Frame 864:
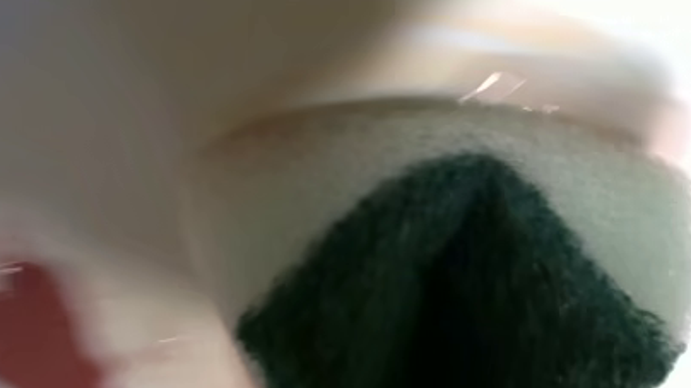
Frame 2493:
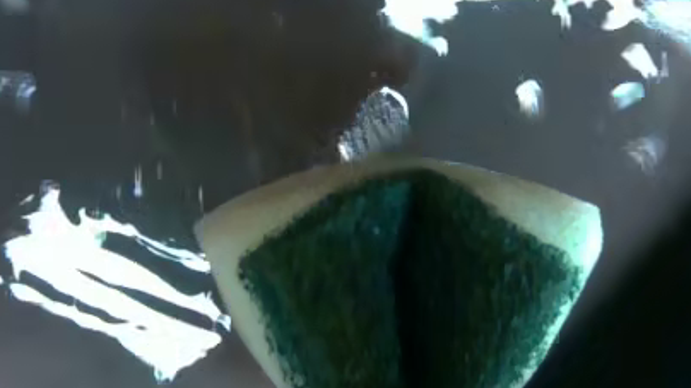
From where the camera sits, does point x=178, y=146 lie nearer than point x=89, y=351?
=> yes
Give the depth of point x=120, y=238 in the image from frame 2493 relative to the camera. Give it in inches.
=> 5.4 inches
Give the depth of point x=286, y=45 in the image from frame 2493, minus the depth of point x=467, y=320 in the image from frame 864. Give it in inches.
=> 2.1 inches
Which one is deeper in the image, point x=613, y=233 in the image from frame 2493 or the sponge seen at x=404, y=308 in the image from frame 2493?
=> point x=613, y=233 in the image from frame 2493
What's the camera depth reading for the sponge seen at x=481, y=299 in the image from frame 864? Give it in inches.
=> 2.7 inches
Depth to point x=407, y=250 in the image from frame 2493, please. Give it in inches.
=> 2.9 inches
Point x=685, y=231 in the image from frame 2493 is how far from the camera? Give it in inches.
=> 5.9 inches
